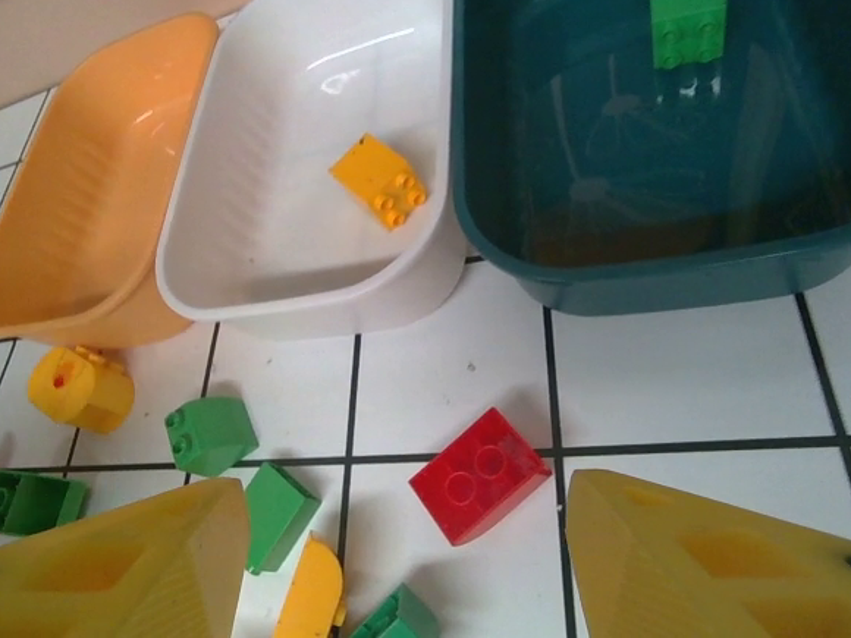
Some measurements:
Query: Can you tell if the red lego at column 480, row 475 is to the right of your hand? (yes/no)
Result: yes
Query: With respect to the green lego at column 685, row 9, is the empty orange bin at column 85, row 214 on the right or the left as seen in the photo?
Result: left
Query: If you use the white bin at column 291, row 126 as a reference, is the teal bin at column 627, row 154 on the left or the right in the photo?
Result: right
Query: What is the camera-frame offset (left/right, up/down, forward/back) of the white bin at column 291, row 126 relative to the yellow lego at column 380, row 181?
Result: 2.5in left; 2.3in up; 3.9in forward
